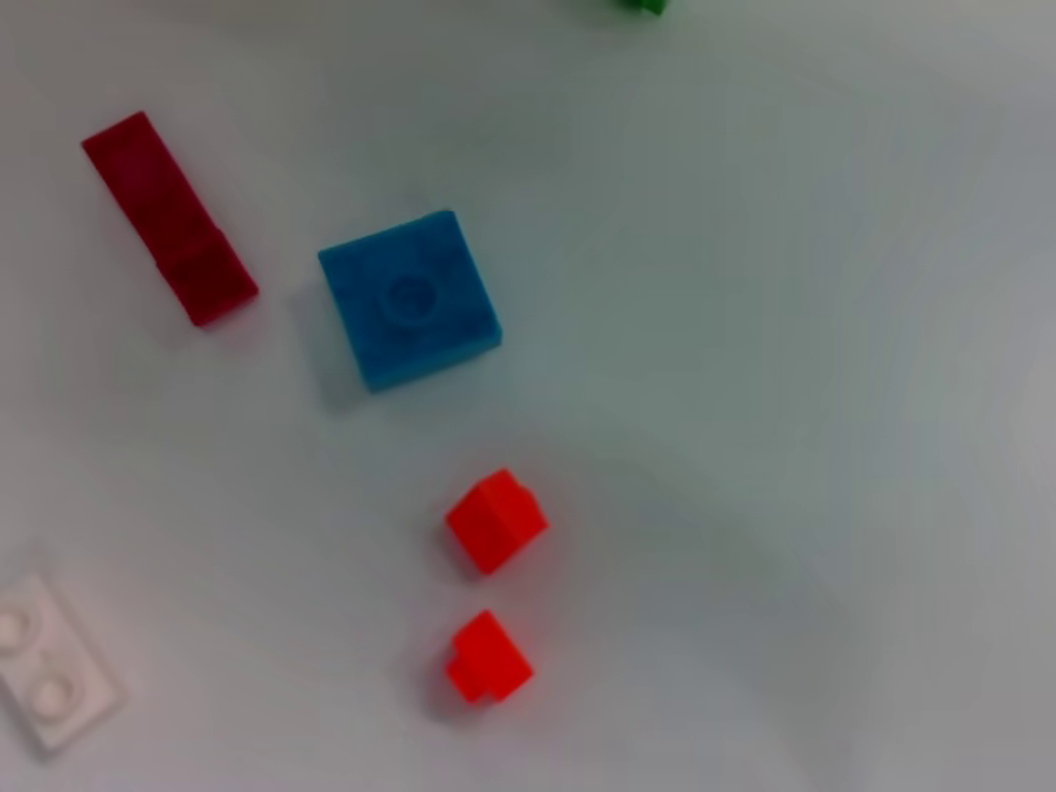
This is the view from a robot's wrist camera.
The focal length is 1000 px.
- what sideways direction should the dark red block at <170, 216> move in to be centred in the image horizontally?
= right
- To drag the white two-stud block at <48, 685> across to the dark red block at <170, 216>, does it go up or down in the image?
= up
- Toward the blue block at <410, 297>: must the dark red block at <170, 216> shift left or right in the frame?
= right
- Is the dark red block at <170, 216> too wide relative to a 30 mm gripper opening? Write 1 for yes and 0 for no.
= 0
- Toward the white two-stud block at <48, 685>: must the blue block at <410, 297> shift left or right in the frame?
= left
